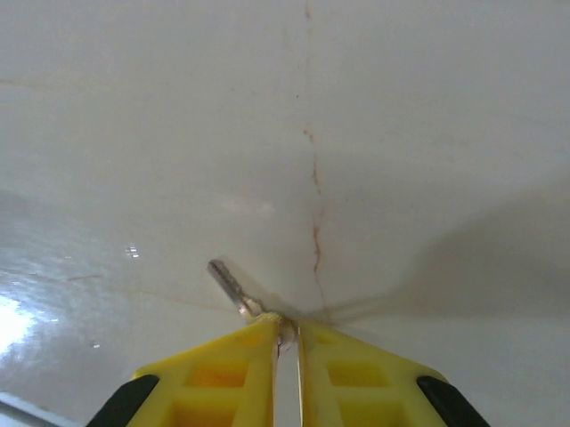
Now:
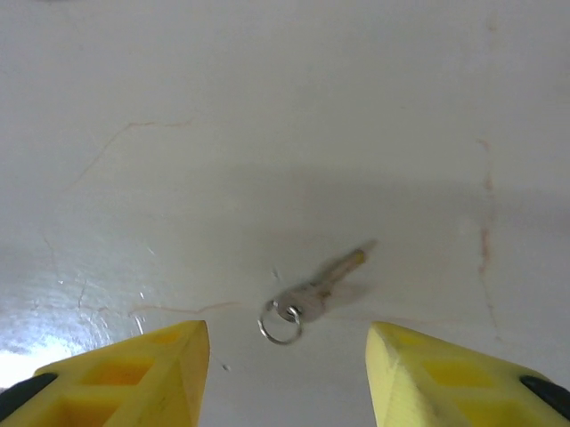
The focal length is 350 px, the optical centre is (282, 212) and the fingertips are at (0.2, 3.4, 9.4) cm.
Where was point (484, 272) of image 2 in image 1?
[317, 270]
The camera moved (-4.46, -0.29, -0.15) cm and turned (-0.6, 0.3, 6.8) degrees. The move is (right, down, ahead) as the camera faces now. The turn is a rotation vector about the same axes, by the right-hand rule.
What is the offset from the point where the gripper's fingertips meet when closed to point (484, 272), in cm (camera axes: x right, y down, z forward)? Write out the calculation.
Match in image 1: (317, 270)
Lens distortion: small
Without the rotation = (317, 270) rotated by (0.6, -0.3, -6.8) degrees = (321, 262)
Shift in x = 321 - 484 = -163 px
Pixels from centre = 321 - 282 = 39 px
Depth = (focal length * move right - pixels from centre * move ahead) / shift = (350 * (-4.46) - 39 * (-0.15)) / (-163) = (-1561 - (-5.85)) / (-163) = -1555.15 / (-163) = 9.5 cm
Right of the camera = (x - centre x) * depth / focal length = (484 - 282) * 9.5 / 350 = 5.5 cm
Down from the camera = (y - centre y) * depth / focal length = (272 - 212) * 9.5 / 350 = 1.6 cm
From the fingertips = (right, down, depth) - fingertips = (5.5, 1.6, 9.5) - (0.2, 3.4, 9.4) = (5.3, -1.8, 0.1) cm
Between the fingers? no
